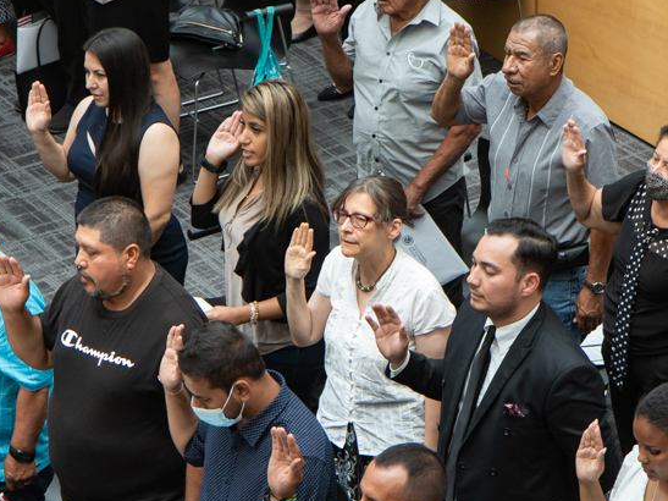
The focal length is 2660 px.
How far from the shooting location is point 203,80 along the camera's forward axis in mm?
15172

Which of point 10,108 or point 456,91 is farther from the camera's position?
point 10,108

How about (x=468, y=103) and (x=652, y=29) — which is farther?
(x=652, y=29)

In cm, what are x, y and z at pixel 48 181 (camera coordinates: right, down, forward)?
(-146, -35, 1361)

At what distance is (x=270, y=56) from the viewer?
1202 centimetres

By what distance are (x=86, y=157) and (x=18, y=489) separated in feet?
5.62

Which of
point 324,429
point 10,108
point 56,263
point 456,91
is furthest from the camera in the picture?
point 10,108

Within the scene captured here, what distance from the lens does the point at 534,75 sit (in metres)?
8.91

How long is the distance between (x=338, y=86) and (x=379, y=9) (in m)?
1.99

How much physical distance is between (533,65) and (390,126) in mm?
1620

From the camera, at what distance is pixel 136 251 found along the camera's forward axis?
7.69 meters

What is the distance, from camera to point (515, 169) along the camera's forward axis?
9129mm

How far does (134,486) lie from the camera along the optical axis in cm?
783

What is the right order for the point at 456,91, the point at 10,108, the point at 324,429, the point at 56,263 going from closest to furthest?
the point at 324,429, the point at 456,91, the point at 56,263, the point at 10,108

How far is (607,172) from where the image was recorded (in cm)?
889

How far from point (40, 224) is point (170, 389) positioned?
5689 millimetres

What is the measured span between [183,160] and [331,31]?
9.37 feet

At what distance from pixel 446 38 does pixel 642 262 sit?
2.39 meters

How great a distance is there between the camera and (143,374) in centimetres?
754

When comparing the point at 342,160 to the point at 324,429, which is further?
the point at 342,160

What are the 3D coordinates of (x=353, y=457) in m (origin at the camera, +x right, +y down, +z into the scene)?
(0.06, 0.62, 7.99)

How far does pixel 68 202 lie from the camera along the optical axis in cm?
1325

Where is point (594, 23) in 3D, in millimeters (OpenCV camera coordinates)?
(1310, -1141, 13396)
